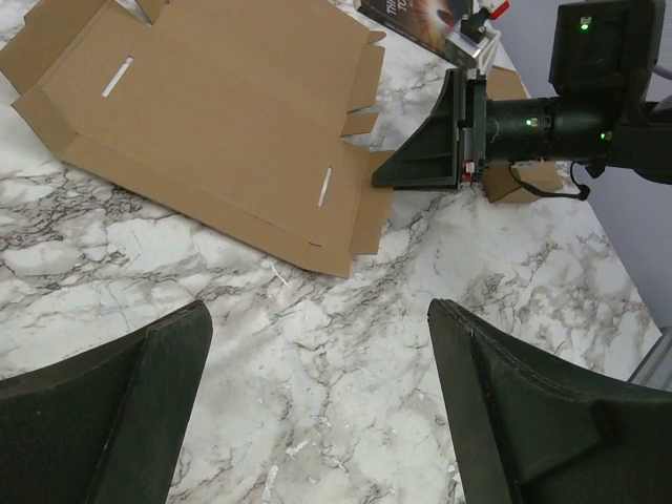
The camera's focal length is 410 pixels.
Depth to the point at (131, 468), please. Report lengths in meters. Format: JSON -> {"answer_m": 0.091}
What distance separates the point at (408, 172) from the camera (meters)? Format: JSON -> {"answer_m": 0.386}
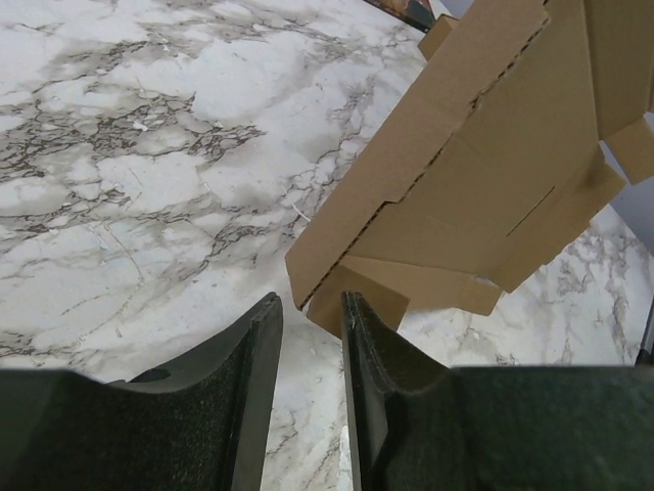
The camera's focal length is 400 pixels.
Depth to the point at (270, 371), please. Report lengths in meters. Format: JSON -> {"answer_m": 0.117}
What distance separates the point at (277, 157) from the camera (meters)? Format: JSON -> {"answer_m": 0.305}
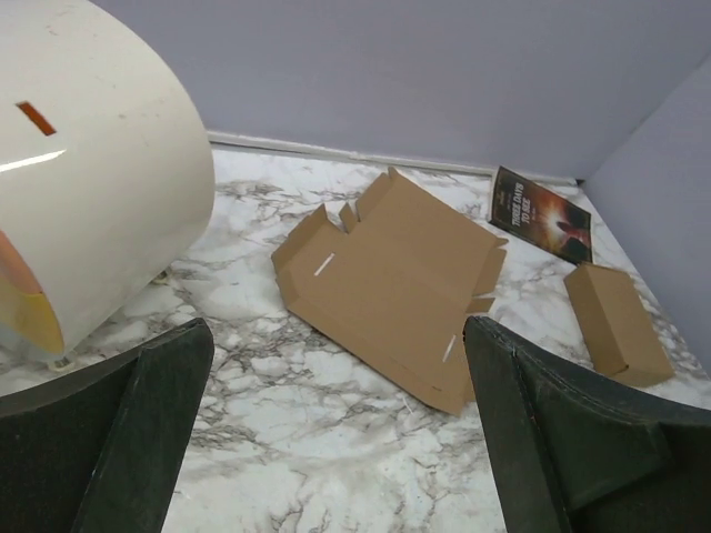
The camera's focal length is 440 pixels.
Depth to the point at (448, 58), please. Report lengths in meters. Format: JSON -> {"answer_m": 0.639}
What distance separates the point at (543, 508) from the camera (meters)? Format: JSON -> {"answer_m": 0.089}
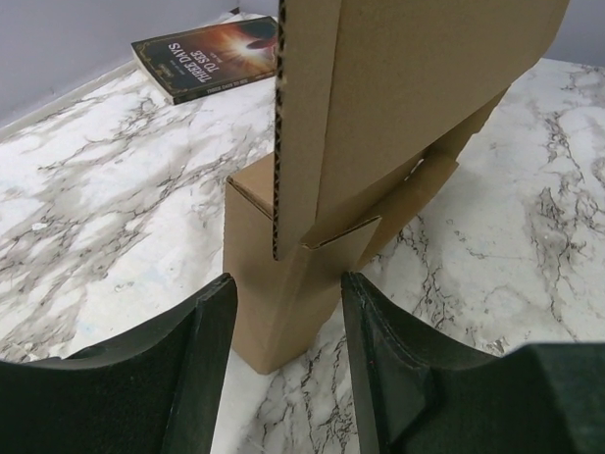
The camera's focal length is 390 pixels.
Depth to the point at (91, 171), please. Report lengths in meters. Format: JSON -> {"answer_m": 0.348}
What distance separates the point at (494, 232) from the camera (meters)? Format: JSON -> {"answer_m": 0.283}
